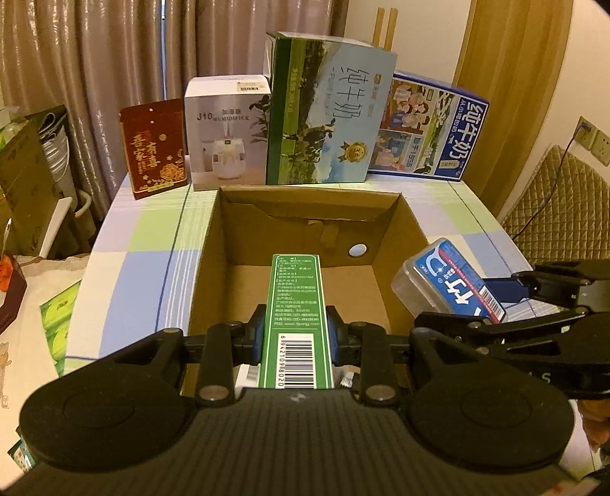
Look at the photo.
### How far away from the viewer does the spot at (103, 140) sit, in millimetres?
1132 mm.

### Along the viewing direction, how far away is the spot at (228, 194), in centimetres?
That's 29.8 cm.

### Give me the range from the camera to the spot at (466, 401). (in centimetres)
The depth is 5.0 cm.

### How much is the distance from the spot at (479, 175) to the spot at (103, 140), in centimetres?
About 164.3 cm.

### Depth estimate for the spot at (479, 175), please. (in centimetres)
78.3 cm or so.

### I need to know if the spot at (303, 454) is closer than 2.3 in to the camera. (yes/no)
Yes.

